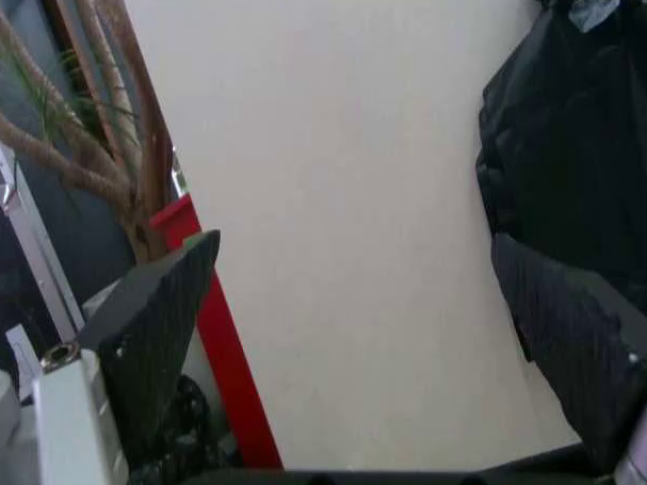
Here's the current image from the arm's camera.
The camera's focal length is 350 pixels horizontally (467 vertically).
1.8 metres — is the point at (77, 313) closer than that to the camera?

Yes

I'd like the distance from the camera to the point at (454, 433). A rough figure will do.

0.61 metres

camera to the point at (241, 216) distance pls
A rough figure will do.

0.59 metres

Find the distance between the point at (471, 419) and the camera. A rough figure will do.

0.60 metres

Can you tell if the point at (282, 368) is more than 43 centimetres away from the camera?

Yes

